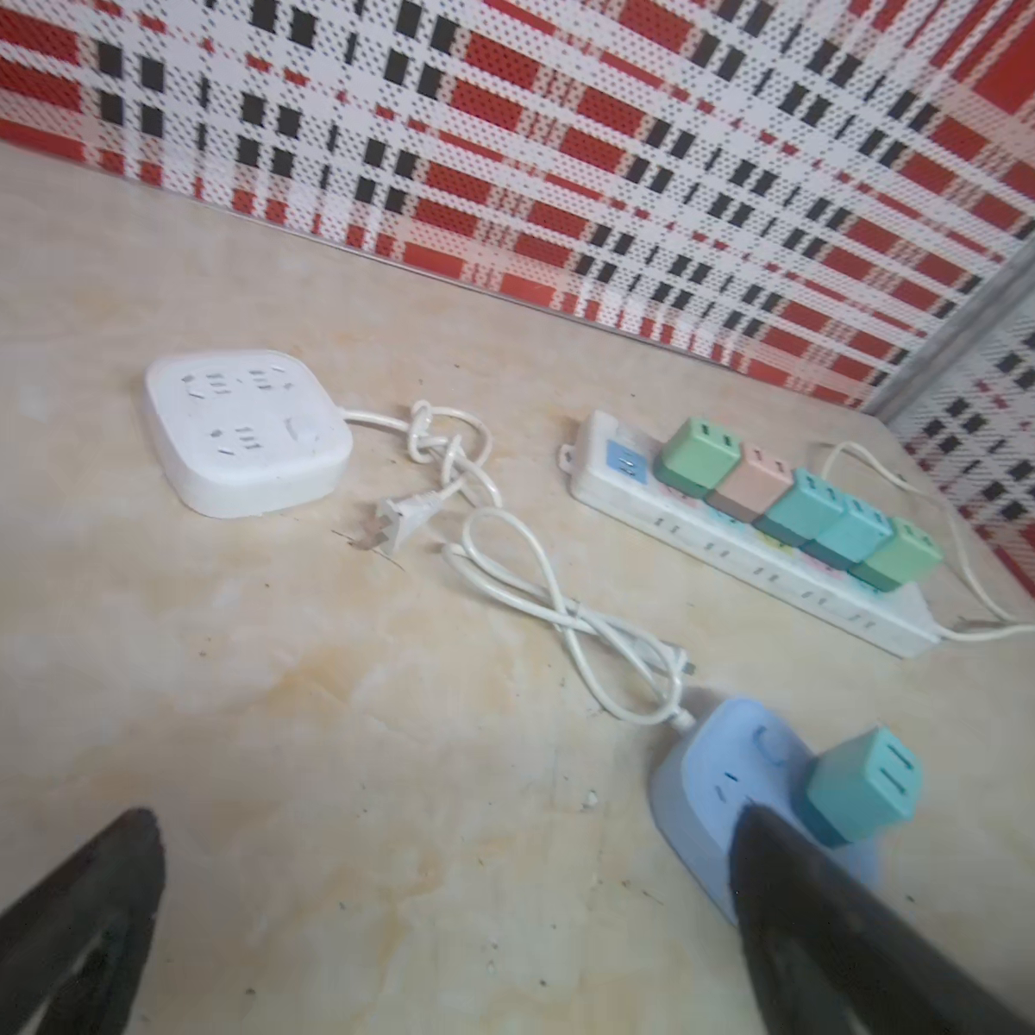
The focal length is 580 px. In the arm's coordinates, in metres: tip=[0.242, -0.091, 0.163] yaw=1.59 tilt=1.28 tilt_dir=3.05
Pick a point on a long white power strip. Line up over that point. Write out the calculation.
Long white power strip: pixel (608, 465)
Spot straight below the gripper: (288, 999)
Offset right in the image: about 0.173 m
Offset up in the image: about 0.291 m
Image right, in the arm's axes = (cos(yaw), sin(yaw)) = (cos(1.59), sin(1.59)) = (-0.019, 1.000)
Image up, in the arm's axes = (-sin(yaw), cos(yaw)) = (-1.000, -0.019)
Move = offset right * image right + offset up * image up = 0.173 * (-0.019, 1.000) + 0.291 * (-1.000, -0.019) = (-0.294, 0.167) m
Goal = tip + move = (0.242, -0.091) + (-0.294, 0.167) = (-0.052, 0.076) m
Length of the move = sqrt((-0.294)^2 + 0.167^2) = 0.338 m
Lined up already (within 0.02 m)? 0.338 >= 0.02, so no
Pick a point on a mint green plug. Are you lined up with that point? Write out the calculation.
Mint green plug: pixel (700, 454)
Spot straight below the gripper: (288, 999)
Offset right in the image: about 0.225 m
Offset up in the image: about 0.285 m
Image right, in the arm's axes = (cos(yaw), sin(yaw)) = (cos(1.59), sin(1.59)) = (-0.019, 1.000)
Image up, in the arm's axes = (-sin(yaw), cos(yaw)) = (-1.000, -0.019)
Move = offset right * image right + offset up * image up = 0.225 * (-0.019, 1.000) + 0.285 * (-1.000, -0.019) = (-0.289, 0.220) m
Goal = tip + move = (0.242, -0.091) + (-0.289, 0.220) = (-0.047, 0.129) m
Length of the move = sqrt((-0.289)^2 + 0.220^2) = 0.363 m
Lined up (within 0.02 m)? 0.363 >= 0.02, so no
